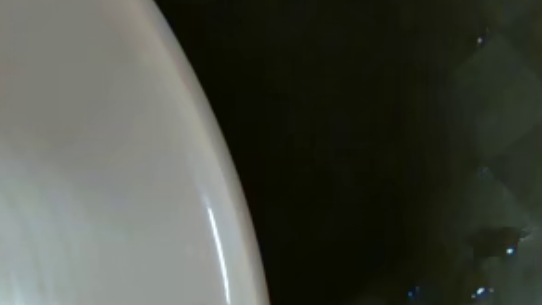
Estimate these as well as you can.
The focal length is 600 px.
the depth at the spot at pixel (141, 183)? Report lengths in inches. It's roughly 4.1 in from the lens.
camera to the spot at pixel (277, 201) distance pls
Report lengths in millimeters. 91 mm or so.
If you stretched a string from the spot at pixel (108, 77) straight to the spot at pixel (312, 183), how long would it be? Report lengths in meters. 0.041 m
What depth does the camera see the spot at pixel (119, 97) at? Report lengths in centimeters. Approximately 10.4 cm.
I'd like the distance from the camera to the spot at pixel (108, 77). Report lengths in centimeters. Looks like 10.4 cm.
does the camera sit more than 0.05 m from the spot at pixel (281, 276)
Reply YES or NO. YES
